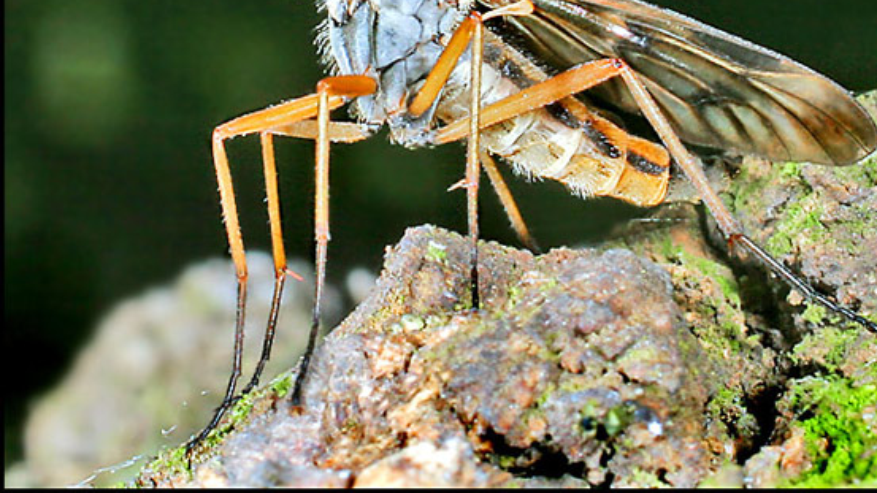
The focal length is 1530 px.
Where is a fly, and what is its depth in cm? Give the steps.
Pixel: (517, 92)
Edge pixels: (222, 126), (874, 126)
Apparent span = 874 - 222 = 652 px
True span ≈ 1.7 cm
Depth = focal length · true span / apparent span = 1530 · 1.7 / 652 = 4.0 cm
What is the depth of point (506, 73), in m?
0.041
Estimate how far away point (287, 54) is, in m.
0.045
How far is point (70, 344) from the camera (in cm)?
4.7
